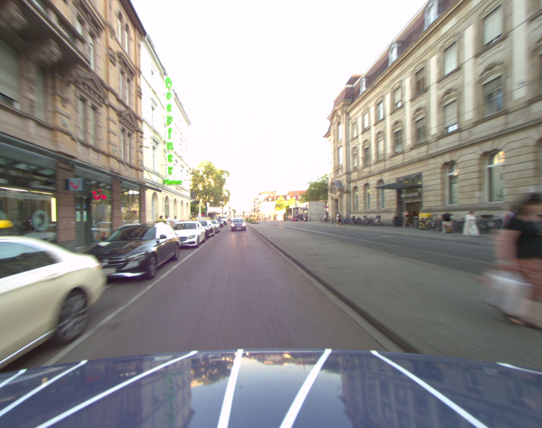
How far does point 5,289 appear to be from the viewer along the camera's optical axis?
8.10 ft

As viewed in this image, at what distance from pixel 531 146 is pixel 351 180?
2335 centimetres

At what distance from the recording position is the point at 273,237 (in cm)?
1733

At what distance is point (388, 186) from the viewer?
27367 millimetres

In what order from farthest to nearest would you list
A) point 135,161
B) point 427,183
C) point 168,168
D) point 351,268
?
1. point 427,183
2. point 168,168
3. point 135,161
4. point 351,268

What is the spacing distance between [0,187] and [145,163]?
42.6ft

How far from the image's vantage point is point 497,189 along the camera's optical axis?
19775 mm

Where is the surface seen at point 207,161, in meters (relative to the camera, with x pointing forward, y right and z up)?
(65.66, -16.83, 13.52)

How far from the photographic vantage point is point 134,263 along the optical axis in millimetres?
6083

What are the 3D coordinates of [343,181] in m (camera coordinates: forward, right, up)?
(42.24, 10.94, 5.08)

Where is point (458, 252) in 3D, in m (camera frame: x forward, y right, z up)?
(10.78, 6.98, -1.49)

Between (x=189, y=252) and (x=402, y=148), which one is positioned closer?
(x=189, y=252)

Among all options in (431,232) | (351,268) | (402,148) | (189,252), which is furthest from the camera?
(402,148)

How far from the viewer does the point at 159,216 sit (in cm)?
2231

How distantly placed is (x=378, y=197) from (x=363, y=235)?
51.8 feet

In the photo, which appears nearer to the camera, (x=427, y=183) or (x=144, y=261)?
(x=144, y=261)

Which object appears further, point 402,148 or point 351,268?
point 402,148

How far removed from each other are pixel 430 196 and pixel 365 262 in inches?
795

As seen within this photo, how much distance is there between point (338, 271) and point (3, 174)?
11.8m

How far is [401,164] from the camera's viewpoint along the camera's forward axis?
1122 inches

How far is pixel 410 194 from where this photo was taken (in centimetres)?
2748

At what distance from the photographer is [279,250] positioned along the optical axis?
1155 cm

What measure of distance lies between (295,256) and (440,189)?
19.4 meters
